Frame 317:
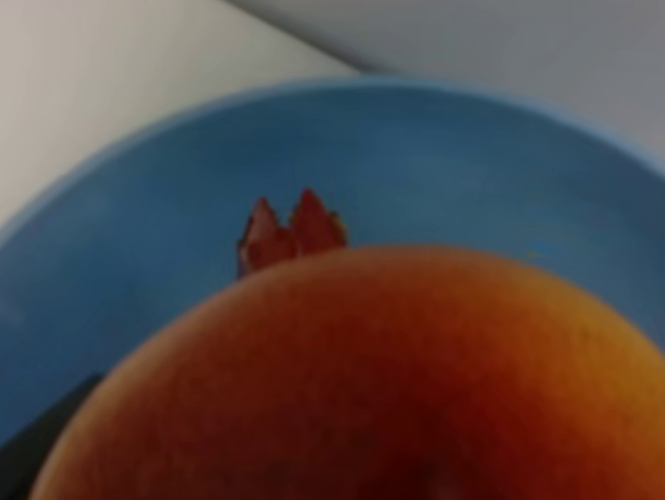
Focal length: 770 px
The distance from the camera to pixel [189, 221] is 22.6 cm.
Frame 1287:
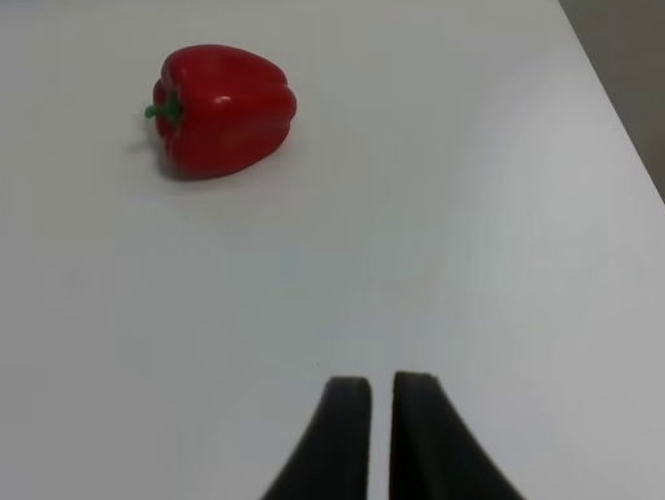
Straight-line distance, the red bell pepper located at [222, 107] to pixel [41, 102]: 17.0 cm.
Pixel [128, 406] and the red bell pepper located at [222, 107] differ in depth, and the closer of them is pixel [128, 406].
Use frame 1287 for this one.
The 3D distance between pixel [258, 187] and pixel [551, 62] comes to 26.1 cm.
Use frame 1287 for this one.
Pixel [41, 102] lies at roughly 57.4 cm from the camera.
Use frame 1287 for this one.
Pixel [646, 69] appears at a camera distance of 83.6 cm.
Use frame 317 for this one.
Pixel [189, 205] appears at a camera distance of 22.2 cm.
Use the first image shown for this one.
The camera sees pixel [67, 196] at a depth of 19.5 cm.
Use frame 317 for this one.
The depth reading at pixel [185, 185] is 21.5 cm.
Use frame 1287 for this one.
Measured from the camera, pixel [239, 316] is 45.8 cm away.
